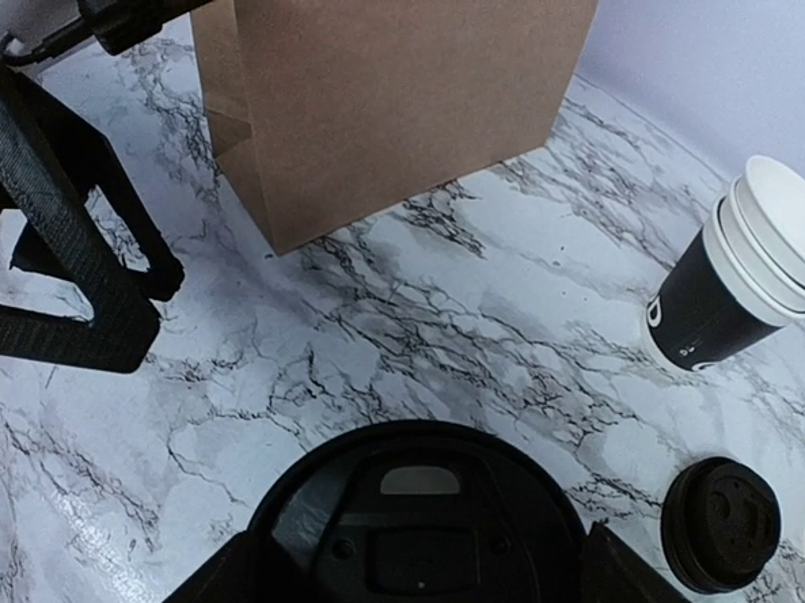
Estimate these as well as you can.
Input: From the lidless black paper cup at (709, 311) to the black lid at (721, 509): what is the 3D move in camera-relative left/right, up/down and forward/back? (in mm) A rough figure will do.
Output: right 13mm, down 118mm and back 11mm
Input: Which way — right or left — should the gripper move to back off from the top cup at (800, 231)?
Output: left
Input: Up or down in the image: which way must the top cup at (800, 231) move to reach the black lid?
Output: down
